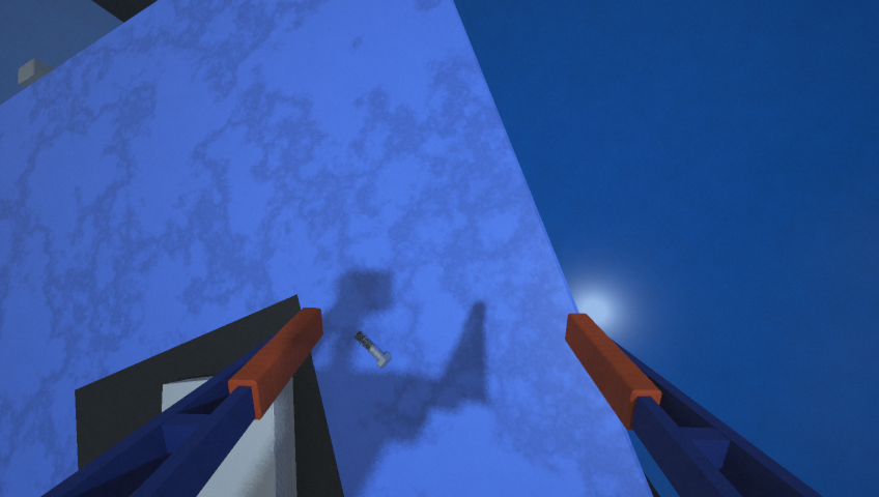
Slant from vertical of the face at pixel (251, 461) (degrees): 90
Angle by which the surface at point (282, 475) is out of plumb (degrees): 0
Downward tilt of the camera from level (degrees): 72
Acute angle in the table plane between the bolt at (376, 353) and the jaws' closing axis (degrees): 37
